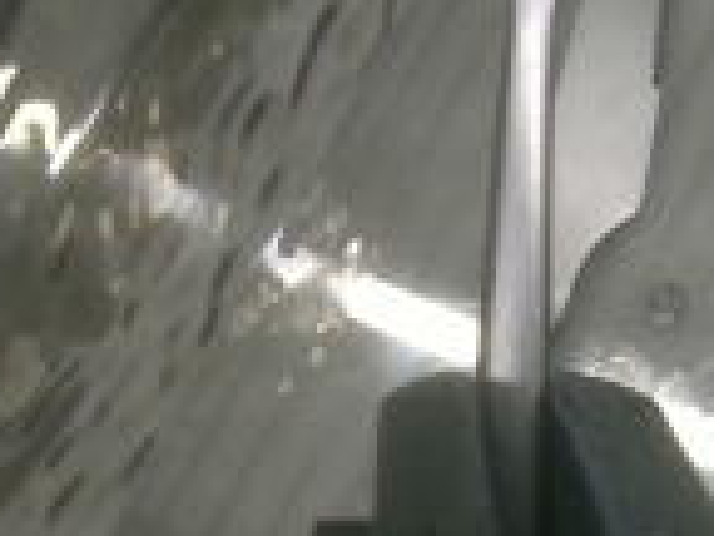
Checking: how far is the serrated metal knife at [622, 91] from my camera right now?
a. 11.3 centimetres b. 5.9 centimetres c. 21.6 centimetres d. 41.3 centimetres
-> c
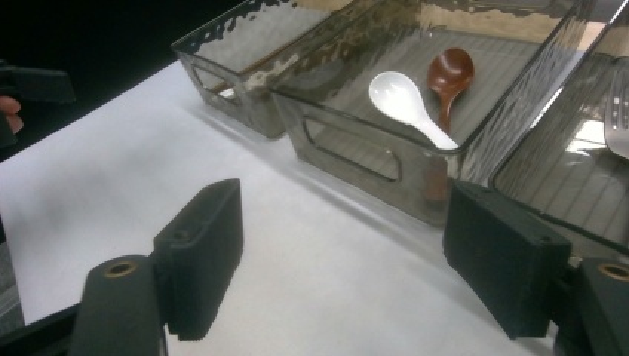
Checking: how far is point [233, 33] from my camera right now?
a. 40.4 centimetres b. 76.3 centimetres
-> a
